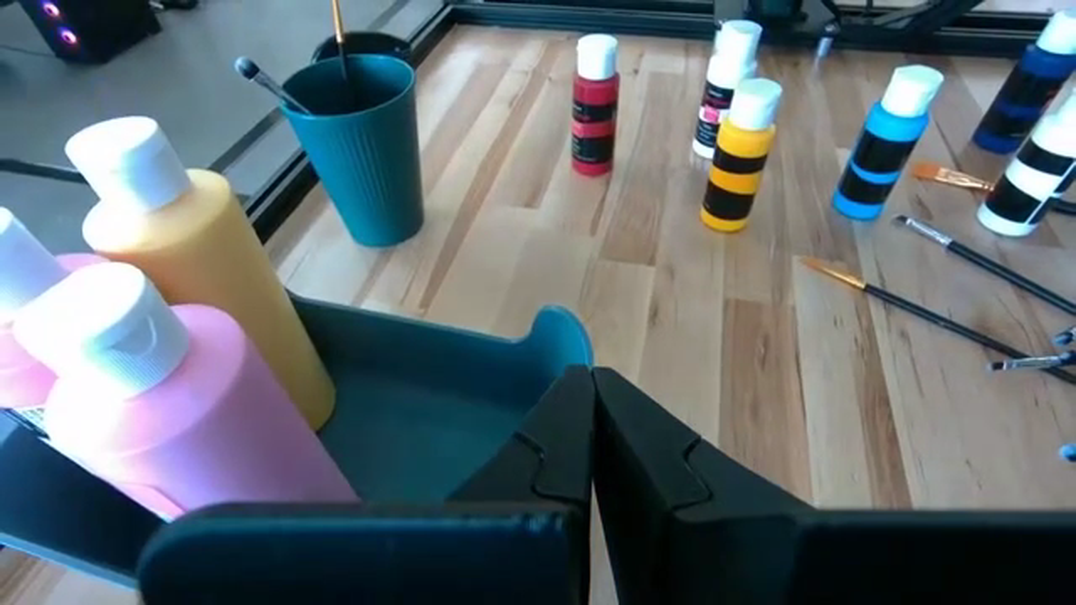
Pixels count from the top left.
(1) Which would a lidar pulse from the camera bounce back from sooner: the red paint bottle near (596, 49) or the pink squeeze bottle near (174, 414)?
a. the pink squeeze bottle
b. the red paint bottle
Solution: a
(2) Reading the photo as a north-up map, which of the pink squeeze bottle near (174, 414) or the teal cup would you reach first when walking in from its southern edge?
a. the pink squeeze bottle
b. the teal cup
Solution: a
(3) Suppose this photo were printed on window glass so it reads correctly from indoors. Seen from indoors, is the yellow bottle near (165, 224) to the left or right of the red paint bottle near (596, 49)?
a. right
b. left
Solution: b
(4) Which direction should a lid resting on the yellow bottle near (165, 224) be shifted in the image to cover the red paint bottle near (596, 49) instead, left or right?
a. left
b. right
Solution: b
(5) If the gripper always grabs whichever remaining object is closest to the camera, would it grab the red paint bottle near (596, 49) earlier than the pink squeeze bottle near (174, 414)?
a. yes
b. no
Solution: b
